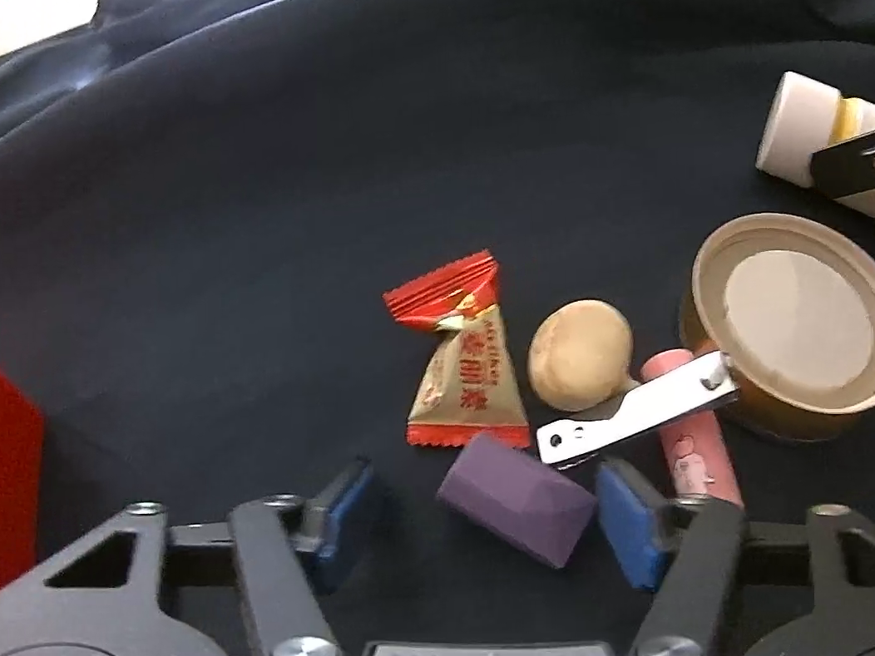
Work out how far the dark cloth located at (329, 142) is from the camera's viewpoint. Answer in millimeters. 236 millimeters
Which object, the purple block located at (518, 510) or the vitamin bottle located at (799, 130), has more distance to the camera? The vitamin bottle
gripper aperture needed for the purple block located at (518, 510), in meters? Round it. 0.02 meters
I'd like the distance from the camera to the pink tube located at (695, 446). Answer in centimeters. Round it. 16 centimeters
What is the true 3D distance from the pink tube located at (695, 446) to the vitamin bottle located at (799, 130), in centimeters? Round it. 13 centimeters
